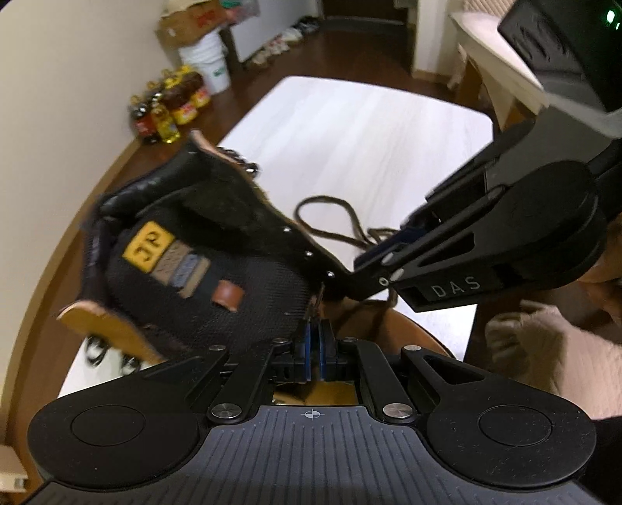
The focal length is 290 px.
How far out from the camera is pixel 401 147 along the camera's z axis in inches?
12.61

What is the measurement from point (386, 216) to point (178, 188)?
0.646 feet

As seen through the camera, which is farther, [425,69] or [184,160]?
[425,69]

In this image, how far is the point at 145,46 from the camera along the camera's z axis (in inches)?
48.48

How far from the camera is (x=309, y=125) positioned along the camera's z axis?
0.37 metres

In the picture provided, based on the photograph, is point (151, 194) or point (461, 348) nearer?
point (151, 194)

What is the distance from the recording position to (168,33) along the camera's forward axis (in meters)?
1.24

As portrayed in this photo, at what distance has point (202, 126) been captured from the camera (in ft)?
4.96

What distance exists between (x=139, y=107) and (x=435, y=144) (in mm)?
1659

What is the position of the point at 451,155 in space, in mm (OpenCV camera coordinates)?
(174, -116, 301)

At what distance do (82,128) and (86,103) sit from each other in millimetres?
143

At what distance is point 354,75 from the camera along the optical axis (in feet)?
5.26

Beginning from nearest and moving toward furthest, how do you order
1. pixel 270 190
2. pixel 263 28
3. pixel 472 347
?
1. pixel 270 190
2. pixel 472 347
3. pixel 263 28

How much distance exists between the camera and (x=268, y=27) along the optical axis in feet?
5.94

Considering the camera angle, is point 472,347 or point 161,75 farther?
point 161,75

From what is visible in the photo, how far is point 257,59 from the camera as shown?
1801mm

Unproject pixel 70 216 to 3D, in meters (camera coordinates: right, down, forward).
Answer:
(-1.317, -0.206, 1.211)

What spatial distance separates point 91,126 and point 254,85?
3.545 ft

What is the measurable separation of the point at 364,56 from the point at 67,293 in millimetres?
2447

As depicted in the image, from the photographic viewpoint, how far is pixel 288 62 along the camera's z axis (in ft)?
6.00

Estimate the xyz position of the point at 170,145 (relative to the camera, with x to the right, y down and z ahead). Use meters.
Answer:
(-0.795, -0.630, 1.488)

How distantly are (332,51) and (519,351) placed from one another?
2.28 meters

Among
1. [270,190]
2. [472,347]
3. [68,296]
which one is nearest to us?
[270,190]
